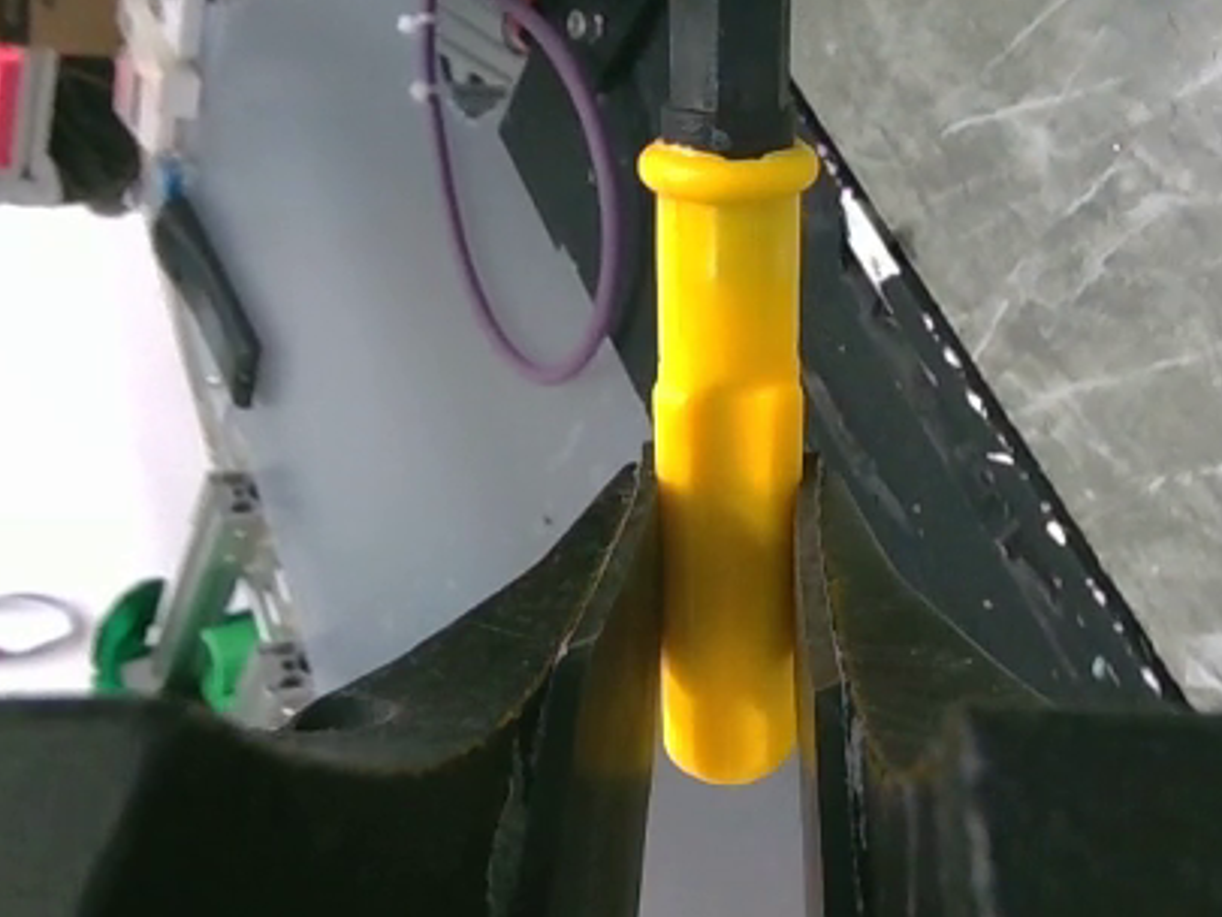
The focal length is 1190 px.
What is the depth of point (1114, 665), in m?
0.27
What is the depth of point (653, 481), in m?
0.13
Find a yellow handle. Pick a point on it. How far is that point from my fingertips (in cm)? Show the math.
Where the fingertips would meet: pixel (735, 491), depth: about 14.9 cm
Yellow handle: pixel (725, 212), depth: about 12.1 cm
Forward = object depth - fingertip depth = 12.1 - 14.9 = -2.8 cm
Right of the fingertips: about 0.0 cm
Down from the fingertips: about -3.2 cm
Distance = sqrt(forward^2 + right^2 + down^2) = sqrt((-2.8)^2 + 0.0^2 + (-3.2)^2) = 4.3 cm
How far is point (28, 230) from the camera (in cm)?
238.7
